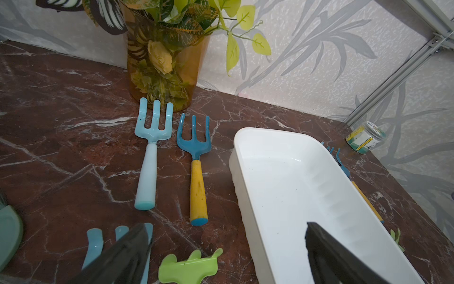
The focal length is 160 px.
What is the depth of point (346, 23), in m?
0.476
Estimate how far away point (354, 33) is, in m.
0.502
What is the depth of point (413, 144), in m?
0.595
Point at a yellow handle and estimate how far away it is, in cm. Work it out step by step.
Position in the image: (199, 214)
Edge pixels: (198, 160), (198, 225)
Span in the image = 225 - 160 = 65 px
Actual span ≈ 10.1 cm
Distance = focal length · actual span / span in the image = 160 · 10.1 / 65 = 24.9 cm
